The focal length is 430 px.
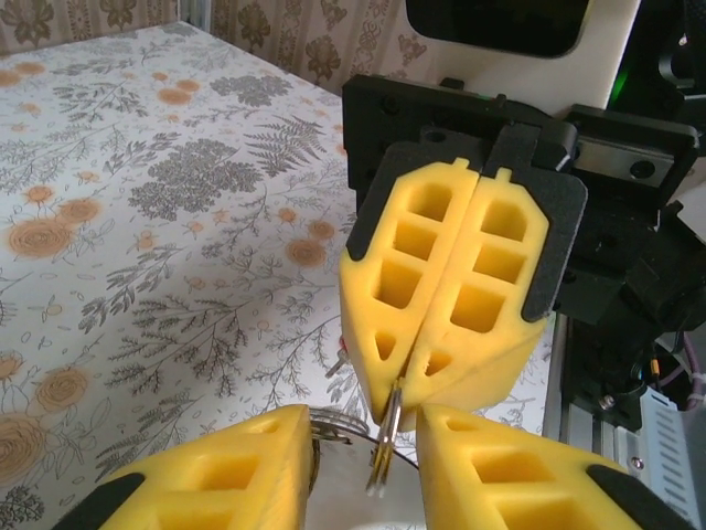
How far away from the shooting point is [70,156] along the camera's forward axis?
0.42 metres

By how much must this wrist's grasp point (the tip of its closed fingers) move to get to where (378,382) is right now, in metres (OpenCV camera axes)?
(0.003, -0.009, 0.000)

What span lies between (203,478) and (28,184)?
0.42 metres

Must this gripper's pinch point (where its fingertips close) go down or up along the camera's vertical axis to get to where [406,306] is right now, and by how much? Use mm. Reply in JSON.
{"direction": "up", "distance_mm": 24}

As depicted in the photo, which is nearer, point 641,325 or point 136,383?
point 136,383

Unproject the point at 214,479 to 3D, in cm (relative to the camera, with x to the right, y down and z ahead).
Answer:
(-2.5, 3.7, 7.3)

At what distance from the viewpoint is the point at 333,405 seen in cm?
31.6

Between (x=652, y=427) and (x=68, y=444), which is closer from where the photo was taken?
(x=68, y=444)

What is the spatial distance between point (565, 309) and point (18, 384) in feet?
1.03

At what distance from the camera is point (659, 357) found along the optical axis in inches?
18.13

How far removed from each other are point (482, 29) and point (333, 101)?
595mm

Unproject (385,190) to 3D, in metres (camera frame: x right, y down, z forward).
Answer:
(0.008, -0.020, 0.113)

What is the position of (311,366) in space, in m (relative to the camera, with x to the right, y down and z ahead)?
(-0.035, 0.078, 0.334)

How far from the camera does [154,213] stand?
1.308ft

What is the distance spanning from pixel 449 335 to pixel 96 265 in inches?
13.28

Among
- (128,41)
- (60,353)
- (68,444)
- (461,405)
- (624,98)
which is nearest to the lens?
(461,405)

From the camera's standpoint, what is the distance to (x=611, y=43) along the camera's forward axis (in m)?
0.11

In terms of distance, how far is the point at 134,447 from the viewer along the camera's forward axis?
259 mm

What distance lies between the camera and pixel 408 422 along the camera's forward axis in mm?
93

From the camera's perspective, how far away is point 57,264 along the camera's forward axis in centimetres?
33.2

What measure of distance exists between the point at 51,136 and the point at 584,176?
0.50 m

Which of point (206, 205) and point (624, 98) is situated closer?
point (624, 98)

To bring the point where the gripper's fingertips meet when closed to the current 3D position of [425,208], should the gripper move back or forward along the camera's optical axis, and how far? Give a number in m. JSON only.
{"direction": "forward", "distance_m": 0.021}

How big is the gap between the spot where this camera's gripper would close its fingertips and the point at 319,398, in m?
0.23

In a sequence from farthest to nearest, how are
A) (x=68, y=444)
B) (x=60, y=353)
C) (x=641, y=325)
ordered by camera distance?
(x=641, y=325) > (x=60, y=353) > (x=68, y=444)

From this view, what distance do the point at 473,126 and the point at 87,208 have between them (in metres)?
0.38

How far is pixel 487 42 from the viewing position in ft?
0.39
